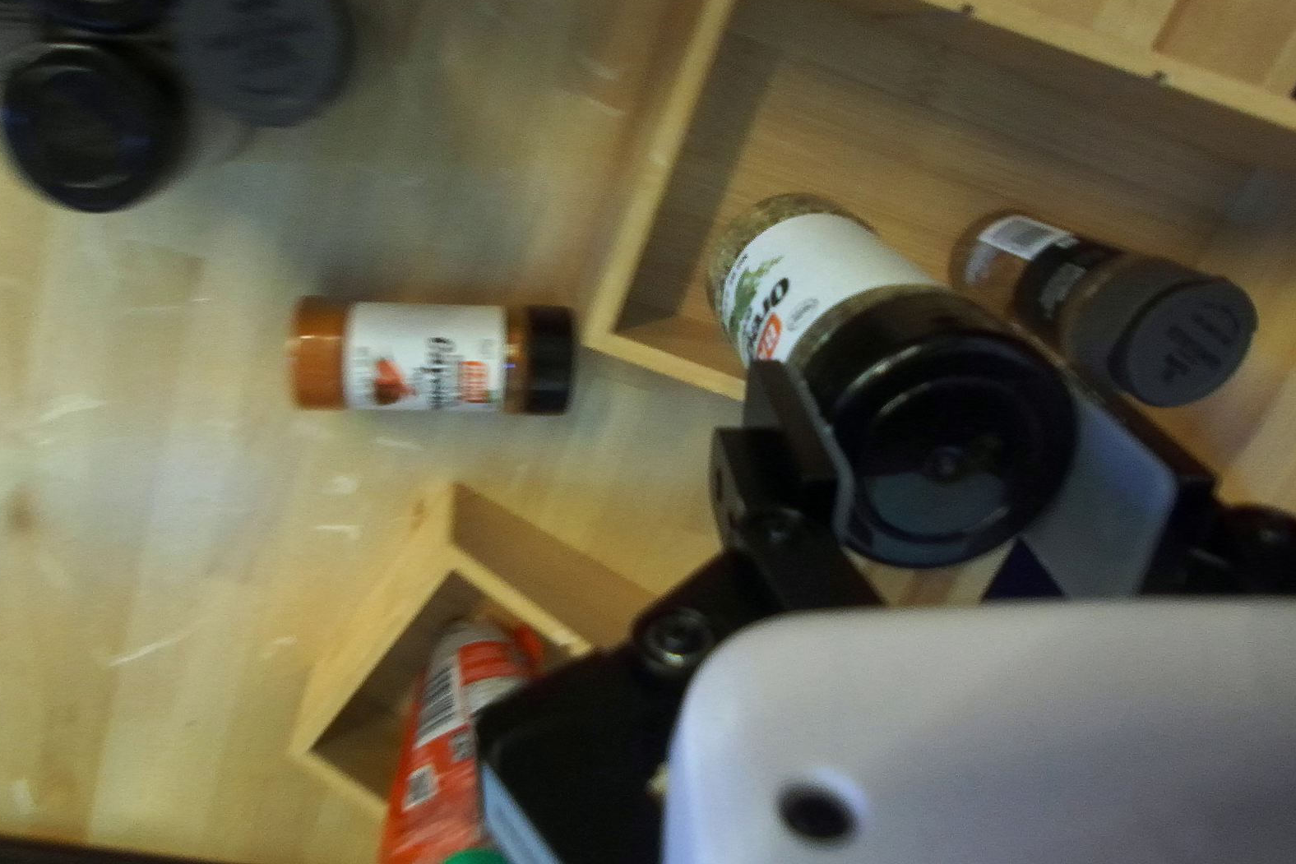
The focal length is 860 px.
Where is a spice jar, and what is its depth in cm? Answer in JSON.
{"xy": [1149, 322], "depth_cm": 26.7}
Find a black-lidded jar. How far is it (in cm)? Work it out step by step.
Pixel: (108, 131)
Edges: (47, 196), (167, 60)
Apparent size = sqrt((167 - 47)^2 + (196 - 60)^2) = 181 px
Physical size: about 4.8 cm
Depth = focal length * physical size / apparent size = 860 * 4.8 / 181 = 22.8 cm
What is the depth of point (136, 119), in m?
0.22
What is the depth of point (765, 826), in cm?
7.1
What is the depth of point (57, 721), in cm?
42.5
